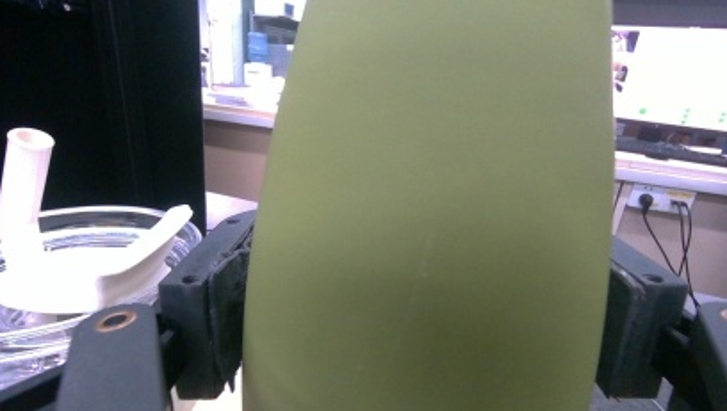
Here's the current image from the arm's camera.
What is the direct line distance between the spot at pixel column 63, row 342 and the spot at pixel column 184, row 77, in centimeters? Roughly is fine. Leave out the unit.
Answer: 124
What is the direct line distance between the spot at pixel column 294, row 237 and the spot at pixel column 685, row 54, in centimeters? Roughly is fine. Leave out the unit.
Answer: 186
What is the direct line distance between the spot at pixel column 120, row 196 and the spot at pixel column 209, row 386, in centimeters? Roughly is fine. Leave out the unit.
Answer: 148
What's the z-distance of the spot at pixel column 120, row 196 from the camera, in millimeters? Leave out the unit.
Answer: 1316
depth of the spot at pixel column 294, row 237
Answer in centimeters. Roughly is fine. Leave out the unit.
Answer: 6
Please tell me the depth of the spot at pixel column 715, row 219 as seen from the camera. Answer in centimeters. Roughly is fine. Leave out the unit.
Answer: 120
